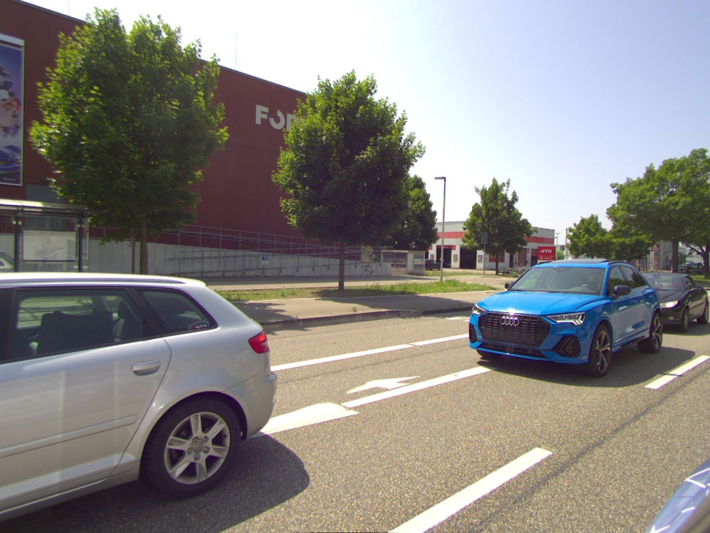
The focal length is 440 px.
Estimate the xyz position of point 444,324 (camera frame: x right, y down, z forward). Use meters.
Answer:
(2.25, 1.41, 11.15)

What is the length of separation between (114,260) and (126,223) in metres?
10.1

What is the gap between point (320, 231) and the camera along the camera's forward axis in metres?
16.1

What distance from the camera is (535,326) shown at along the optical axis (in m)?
6.02

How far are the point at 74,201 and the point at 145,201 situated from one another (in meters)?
2.39

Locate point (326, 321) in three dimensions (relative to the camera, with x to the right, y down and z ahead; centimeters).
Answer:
(-71, 134, 1111)

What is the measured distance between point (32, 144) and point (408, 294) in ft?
42.8

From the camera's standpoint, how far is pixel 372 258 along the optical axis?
37028mm

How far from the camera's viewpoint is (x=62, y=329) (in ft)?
10.1

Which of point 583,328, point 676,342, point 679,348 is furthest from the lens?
point 676,342

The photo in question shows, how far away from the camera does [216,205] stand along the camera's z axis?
26.1m

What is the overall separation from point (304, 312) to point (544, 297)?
651cm

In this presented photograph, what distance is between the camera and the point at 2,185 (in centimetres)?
1936

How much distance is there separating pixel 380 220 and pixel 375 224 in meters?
0.35

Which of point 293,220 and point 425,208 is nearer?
point 293,220

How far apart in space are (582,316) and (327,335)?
506cm

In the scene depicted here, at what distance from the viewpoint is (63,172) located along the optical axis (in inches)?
428

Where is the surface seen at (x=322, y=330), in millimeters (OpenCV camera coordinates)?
(-747, 1410, 10041)

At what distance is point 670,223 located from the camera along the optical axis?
37541 millimetres

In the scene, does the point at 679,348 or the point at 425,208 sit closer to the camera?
the point at 679,348

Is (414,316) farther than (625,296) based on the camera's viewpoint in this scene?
Yes

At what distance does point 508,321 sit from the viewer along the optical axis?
20.6 ft

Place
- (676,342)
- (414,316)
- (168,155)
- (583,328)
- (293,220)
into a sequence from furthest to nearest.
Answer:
(293,220) > (414,316) > (168,155) > (676,342) > (583,328)
